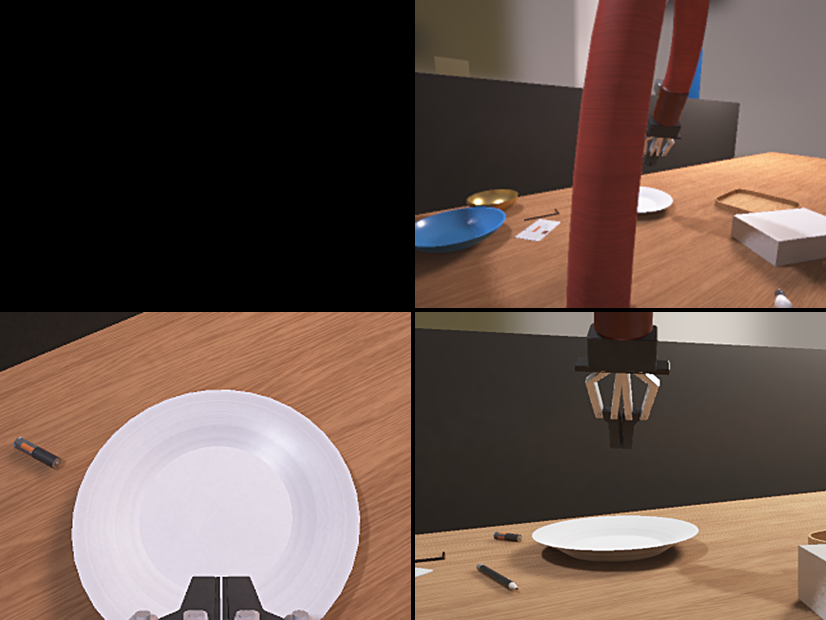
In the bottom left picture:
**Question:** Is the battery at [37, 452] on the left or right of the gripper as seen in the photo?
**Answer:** Left.

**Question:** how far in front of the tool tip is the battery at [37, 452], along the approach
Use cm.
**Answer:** ~17.8cm.

